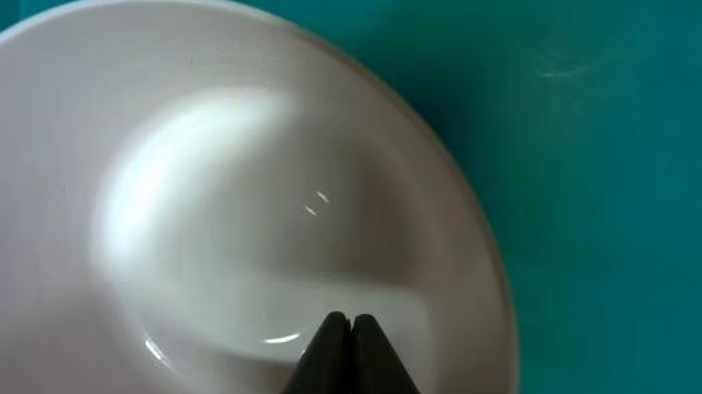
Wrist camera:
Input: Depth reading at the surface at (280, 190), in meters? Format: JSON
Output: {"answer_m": 0.122}
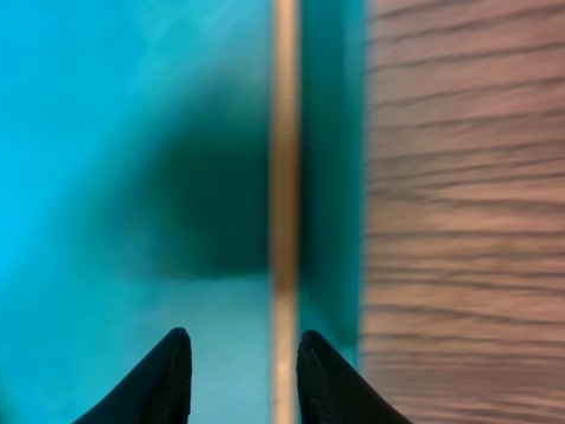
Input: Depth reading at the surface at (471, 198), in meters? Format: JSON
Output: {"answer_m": 0.115}
